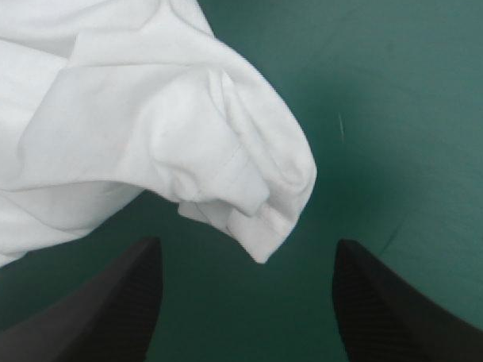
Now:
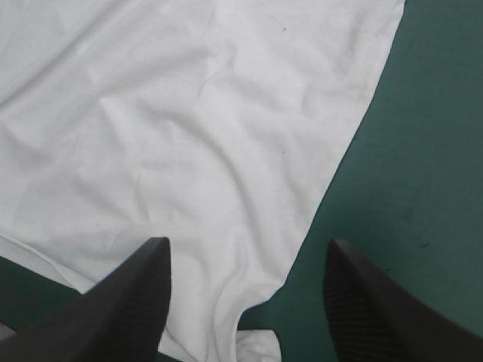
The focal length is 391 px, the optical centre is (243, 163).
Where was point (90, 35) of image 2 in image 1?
out of view
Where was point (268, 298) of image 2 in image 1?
out of view
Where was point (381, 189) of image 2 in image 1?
out of view
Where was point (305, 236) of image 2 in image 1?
out of view
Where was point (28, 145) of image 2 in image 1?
out of view
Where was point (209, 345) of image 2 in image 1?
out of view
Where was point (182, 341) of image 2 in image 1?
out of view
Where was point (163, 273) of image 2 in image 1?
on the gripper
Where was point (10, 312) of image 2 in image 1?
out of view
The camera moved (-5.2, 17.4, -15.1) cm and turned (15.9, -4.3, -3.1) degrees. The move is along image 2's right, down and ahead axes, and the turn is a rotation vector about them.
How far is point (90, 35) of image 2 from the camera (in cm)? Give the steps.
Match in image 1: out of view, so can't triangulate
Depth by eye ≈ 37.1 cm
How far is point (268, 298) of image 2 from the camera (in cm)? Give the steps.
Match in image 1: out of view, so can't triangulate
Depth by eye ≈ 30.6 cm
